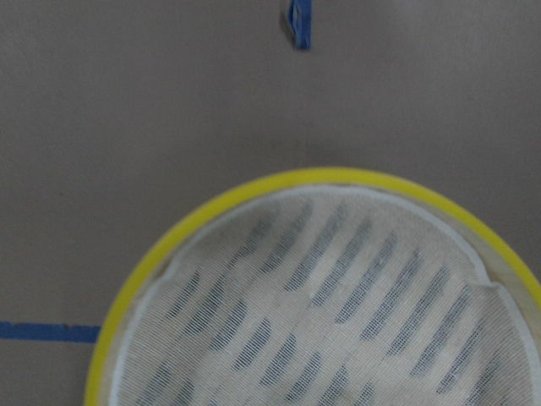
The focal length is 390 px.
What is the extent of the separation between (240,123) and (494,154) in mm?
174

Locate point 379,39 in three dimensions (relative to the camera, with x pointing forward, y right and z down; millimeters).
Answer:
(267, 75, -113)

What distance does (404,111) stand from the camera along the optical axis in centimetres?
26.7

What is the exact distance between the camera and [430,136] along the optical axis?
0.874 ft

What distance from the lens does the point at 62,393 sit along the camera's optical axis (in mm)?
252

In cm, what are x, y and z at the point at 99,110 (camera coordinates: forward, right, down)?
(26.5, -11.6, -6.4)

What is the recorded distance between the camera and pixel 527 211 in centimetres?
26.0

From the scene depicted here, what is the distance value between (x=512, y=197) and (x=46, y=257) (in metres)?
0.313

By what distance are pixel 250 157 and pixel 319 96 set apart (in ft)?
0.205

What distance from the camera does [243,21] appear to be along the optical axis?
0.266 meters

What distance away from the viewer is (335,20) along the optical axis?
0.871 ft

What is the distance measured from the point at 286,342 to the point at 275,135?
132 millimetres

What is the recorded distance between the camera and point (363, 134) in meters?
0.265

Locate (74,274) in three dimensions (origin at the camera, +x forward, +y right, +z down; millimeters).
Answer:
(259, -129, 46)

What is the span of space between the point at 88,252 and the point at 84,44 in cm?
14.1

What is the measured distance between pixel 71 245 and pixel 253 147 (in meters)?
0.137

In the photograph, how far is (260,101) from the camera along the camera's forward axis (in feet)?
0.869

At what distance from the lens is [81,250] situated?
0.852 ft
